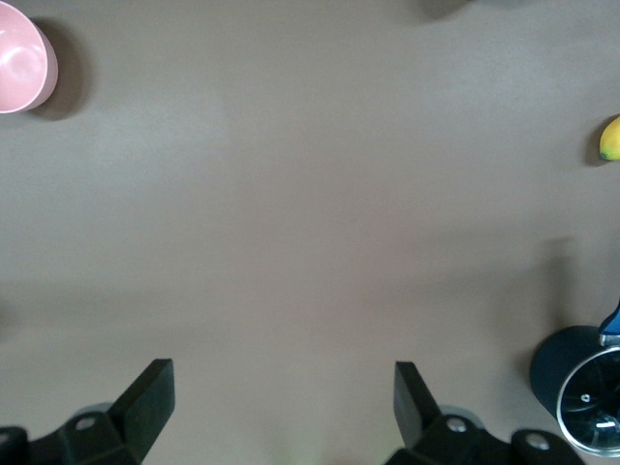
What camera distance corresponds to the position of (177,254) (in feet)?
1.87

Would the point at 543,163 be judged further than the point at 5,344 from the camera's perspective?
No

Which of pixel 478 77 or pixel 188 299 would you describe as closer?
pixel 478 77

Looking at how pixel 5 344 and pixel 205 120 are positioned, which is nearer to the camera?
pixel 205 120

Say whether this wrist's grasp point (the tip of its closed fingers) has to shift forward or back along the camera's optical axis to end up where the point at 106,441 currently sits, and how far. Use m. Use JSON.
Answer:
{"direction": "back", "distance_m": 0.066}

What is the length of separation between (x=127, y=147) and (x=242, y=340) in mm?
339

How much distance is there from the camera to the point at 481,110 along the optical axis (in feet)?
1.73

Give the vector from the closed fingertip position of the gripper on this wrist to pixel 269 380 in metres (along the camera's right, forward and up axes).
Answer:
(-0.059, 0.446, -0.179)

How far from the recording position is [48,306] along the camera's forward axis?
58.9cm

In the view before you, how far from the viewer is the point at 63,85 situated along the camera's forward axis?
0.53 m

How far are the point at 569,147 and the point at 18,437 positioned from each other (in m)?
0.65

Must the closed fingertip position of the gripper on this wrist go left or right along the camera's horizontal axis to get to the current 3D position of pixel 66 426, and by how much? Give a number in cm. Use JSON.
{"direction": "left", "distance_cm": 5.7}

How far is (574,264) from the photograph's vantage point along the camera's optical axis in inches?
22.38

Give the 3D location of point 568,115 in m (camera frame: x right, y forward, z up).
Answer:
(0.363, 0.528, 0.168)

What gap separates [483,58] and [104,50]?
52.8cm

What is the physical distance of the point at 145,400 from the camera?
0.12 meters

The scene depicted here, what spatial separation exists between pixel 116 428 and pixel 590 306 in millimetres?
684

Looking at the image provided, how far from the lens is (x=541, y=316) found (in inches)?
23.02

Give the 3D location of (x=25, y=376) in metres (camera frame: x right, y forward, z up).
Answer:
(-0.472, 0.612, -0.235)

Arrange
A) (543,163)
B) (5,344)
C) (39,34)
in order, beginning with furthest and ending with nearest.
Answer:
1. (5,344)
2. (543,163)
3. (39,34)

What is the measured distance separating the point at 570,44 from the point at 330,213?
0.40 meters

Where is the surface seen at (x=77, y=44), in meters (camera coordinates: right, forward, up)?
(-0.327, 0.516, 0.264)

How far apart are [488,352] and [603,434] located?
7.30 inches

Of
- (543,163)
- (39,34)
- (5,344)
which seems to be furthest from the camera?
(5,344)

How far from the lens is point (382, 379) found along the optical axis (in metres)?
0.61

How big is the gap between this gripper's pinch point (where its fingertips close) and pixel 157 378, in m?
0.06

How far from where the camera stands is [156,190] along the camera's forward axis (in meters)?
0.55
